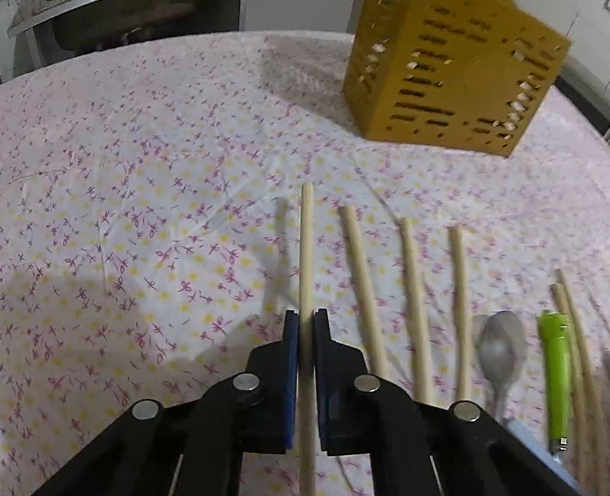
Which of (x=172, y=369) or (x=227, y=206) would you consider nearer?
(x=172, y=369)

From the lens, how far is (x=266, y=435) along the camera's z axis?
67mm

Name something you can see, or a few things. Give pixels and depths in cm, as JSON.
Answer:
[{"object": "green-handled utensil", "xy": [555, 369], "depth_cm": 13.6}, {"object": "floral cloth", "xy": [95, 200], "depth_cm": 15.7}, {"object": "yellow slotted utensil holder", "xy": [446, 76], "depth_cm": 17.8}, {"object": "metal spoon", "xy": [501, 342], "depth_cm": 14.4}, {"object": "wooden chopstick", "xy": [306, 243], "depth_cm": 14.6}]

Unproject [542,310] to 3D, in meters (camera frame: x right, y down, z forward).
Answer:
(0.153, 0.041, 0.164)

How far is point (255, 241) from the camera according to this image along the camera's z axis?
0.527 ft

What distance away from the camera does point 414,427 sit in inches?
2.44

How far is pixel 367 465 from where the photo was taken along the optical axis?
0.111 meters

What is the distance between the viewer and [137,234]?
0.497 feet

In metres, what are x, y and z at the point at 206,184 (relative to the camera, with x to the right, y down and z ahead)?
(-0.056, -0.036, 0.175)

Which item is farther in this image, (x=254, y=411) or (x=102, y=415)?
(x=102, y=415)

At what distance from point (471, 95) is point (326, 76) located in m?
0.131

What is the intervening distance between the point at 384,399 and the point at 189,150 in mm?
177

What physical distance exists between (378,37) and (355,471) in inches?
9.55

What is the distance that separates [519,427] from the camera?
4.74 inches

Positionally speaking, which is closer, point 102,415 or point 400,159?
point 102,415

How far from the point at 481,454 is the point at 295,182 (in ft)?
0.535

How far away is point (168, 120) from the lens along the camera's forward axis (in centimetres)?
20.0

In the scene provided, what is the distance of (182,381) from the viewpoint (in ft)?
0.392
